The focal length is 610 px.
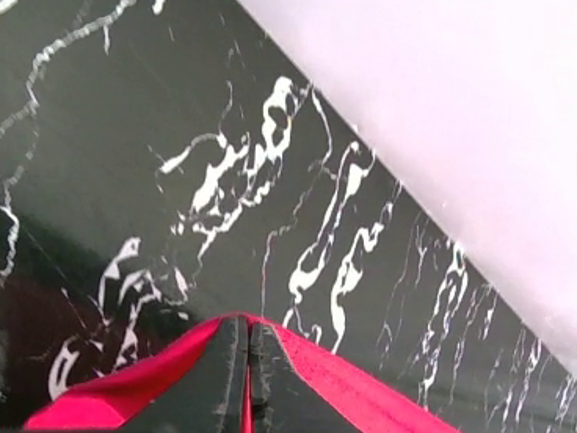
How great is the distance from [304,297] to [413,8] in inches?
6.46

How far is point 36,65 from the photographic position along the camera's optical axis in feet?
0.750

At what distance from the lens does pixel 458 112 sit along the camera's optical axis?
0.329m

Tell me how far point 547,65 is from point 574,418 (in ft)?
2.055

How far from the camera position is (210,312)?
0.984 feet

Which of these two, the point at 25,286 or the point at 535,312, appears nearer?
the point at 25,286

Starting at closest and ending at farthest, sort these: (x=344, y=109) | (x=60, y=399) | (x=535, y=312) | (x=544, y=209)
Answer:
(x=60, y=399)
(x=344, y=109)
(x=544, y=209)
(x=535, y=312)

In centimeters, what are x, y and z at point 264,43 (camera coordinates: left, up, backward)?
(1.3, 8.8, -32.0)

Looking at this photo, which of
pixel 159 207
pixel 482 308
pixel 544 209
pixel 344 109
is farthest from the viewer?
pixel 482 308

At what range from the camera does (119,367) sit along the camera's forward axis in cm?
26.1

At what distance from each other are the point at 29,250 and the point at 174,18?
12.2 centimetres

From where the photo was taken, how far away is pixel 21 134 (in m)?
0.225

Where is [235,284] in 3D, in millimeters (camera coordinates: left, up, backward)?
(27, -35, -311)

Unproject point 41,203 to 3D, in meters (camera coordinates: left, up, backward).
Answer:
(0.095, 0.005, -0.231)

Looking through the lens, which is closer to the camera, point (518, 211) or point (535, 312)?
point (518, 211)

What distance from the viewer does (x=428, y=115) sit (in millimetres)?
340

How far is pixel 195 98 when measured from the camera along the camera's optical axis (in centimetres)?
28.7

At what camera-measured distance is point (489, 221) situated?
0.434 metres

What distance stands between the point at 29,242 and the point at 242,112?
0.127 meters

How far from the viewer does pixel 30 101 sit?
0.227 meters

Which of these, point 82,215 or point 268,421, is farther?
point 82,215

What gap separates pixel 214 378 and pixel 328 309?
0.894 ft

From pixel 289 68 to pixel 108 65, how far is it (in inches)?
4.43
